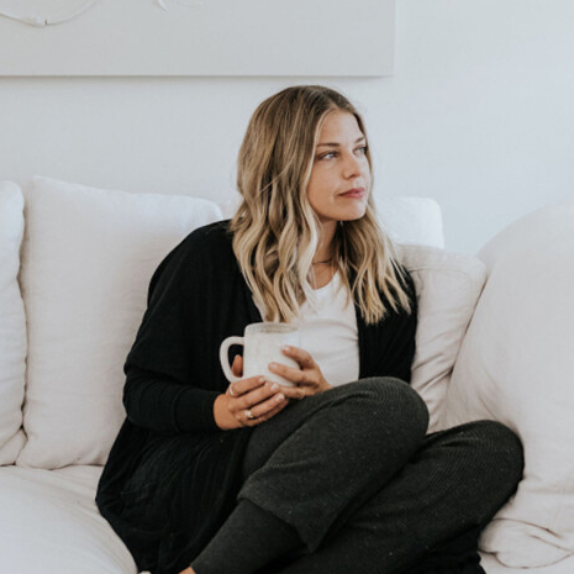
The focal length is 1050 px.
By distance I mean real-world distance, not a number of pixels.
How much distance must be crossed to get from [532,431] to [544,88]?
1.17 metres

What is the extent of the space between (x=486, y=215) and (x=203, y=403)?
1.03 meters

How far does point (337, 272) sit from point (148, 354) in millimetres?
388

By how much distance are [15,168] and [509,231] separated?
1072 mm

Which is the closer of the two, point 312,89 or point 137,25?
point 312,89

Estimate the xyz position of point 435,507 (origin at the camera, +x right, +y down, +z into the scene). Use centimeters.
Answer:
(21, 32, 150)

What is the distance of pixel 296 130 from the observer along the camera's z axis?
1.88 metres

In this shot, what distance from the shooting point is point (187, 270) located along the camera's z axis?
6.06ft

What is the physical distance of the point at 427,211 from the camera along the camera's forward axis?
2.20 metres

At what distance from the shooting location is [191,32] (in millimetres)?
2275

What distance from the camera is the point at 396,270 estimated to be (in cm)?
195

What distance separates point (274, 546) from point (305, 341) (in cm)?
49

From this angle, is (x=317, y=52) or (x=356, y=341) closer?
(x=356, y=341)

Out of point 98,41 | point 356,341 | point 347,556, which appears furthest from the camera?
point 98,41

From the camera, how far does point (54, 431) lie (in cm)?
196

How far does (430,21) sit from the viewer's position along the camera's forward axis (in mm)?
2402

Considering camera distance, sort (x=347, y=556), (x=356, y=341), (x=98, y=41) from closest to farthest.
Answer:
(x=347, y=556)
(x=356, y=341)
(x=98, y=41)

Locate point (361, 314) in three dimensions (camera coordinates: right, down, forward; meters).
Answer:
(0.13, 0.05, 1.88)

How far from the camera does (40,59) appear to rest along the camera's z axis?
2.24 metres

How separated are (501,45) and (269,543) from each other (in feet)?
4.69

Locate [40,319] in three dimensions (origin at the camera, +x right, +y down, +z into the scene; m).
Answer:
(-0.47, 0.06, 2.00)

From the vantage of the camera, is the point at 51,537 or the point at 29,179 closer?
the point at 51,537

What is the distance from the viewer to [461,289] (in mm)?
1892
